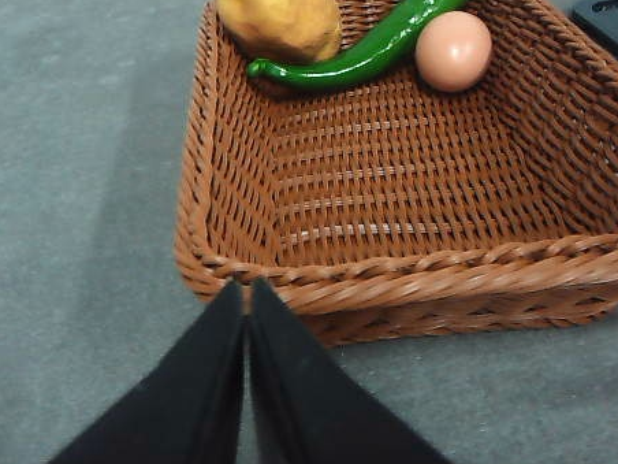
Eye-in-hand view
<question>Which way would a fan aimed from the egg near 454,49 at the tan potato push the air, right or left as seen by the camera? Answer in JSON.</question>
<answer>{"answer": "left"}</answer>
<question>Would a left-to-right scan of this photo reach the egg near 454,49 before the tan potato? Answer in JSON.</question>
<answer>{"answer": "no"}</answer>
